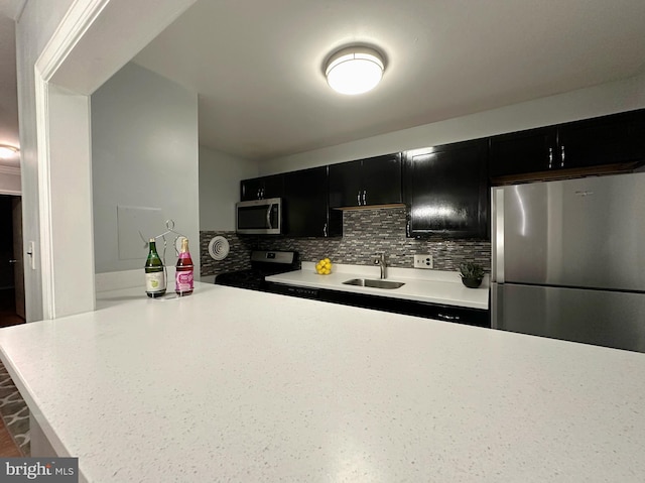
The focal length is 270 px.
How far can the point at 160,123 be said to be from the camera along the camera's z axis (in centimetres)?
163

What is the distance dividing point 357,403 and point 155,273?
107 centimetres

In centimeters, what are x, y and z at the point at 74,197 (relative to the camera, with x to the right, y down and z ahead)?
(-89, -16, 99)

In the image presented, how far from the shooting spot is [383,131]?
2.62 m

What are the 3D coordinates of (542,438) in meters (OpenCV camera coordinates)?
(0.30, 0.27, 0.38)

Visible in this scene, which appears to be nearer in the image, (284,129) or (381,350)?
(381,350)

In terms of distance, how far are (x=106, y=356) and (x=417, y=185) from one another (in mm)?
2171

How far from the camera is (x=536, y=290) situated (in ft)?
5.10

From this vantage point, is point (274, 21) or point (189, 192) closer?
point (274, 21)

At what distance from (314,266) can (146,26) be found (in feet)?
8.65

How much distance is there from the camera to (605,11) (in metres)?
1.20

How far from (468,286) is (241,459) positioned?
2169 millimetres

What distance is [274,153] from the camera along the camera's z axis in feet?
11.0

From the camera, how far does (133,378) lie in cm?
54

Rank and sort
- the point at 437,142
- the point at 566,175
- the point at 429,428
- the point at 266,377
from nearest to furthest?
the point at 429,428
the point at 266,377
the point at 566,175
the point at 437,142

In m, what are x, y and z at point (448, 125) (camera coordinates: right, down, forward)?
(1.08, -0.99, 2.35)

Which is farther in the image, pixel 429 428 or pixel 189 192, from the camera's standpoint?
pixel 189 192

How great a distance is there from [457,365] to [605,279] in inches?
55.9

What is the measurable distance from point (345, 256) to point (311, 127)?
4.37 ft

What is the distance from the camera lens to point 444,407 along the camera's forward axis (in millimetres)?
446

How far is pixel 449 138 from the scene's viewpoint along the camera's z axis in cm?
235

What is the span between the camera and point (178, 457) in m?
0.36

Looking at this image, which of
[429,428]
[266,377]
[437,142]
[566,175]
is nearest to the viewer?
[429,428]
